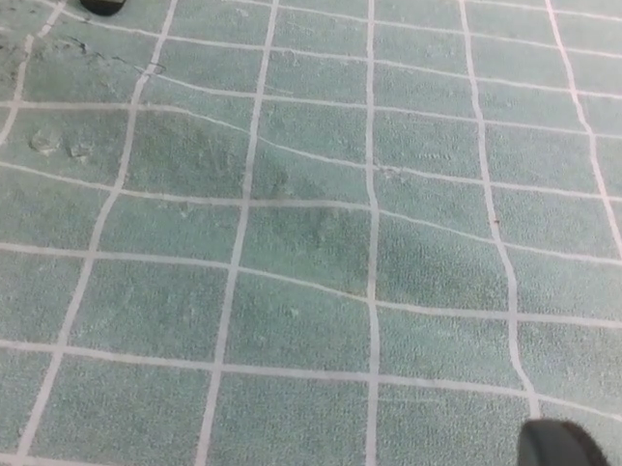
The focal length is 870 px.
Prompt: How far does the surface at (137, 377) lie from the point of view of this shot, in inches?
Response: Roughly 9.9 in

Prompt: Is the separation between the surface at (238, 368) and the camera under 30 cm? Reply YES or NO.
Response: YES

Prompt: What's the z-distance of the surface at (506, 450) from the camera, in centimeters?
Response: Roughly 25.1 cm

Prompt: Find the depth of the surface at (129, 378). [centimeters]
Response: Roughly 25.2 cm

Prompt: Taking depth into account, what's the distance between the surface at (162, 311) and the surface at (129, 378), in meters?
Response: Roughly 0.028 m

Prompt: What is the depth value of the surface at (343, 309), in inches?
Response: Roughly 11.2 in

